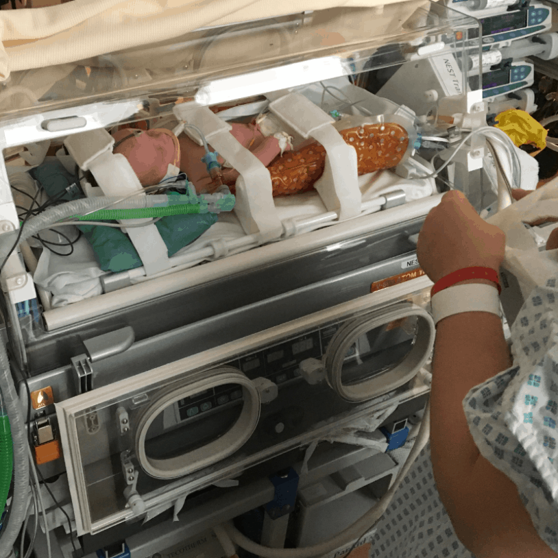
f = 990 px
The range from the camera to the green ventilator tube at (0, 483) is 115.8 centimeters.
The range from the camera to the red hospital wristband at (467, 276) is 98.5 centimeters.
The range from the camera to the white wristband at (465, 300) is 97.0 centimeters.
